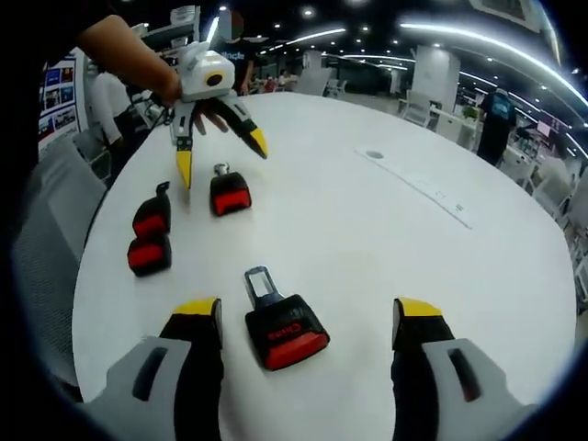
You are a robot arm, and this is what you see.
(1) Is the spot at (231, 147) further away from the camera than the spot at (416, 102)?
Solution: no
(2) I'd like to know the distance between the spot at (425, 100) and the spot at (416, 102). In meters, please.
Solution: 0.155 metres
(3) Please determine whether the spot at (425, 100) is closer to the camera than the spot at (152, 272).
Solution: no
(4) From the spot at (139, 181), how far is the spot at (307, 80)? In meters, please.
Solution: 1.664 metres
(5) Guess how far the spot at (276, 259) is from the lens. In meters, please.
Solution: 0.188 metres
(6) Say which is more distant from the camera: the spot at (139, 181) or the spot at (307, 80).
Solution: the spot at (307, 80)
